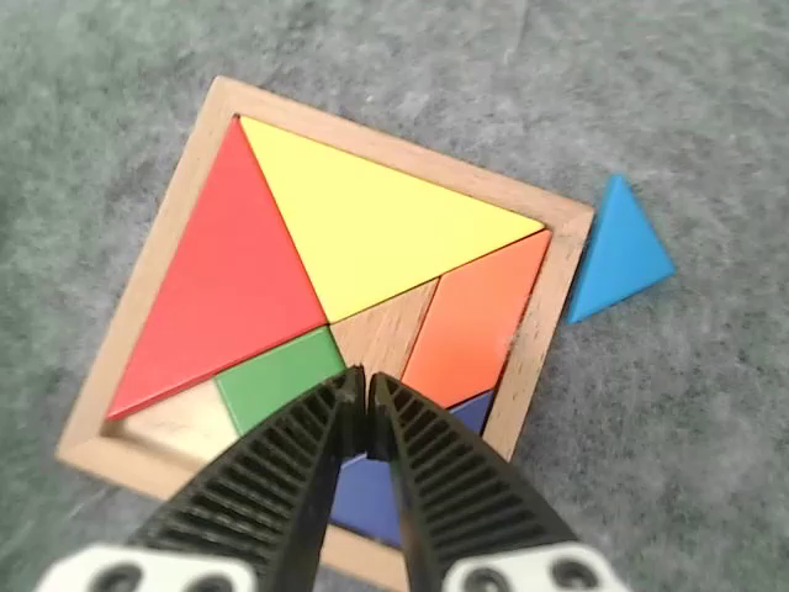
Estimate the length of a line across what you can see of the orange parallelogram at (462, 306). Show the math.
True span ≈ 2.6 cm
Edges: (433, 296), (517, 327)
Apparent span = √((517 − 433)² + (327 − 296)²) = 90 px
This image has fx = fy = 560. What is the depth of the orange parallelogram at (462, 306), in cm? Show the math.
Depth = focal length × true span ÷ apparent span = 560 × 2.6 ÷ 90 = 16.2 cm
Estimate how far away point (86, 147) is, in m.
0.181
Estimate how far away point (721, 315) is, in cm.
17.1
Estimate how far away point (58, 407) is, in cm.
17.2
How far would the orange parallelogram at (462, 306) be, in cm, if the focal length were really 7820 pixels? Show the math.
Depth = focal length × true span ÷ apparent span = 7820 × 2.6 ÷ 90 = 225.9 cm
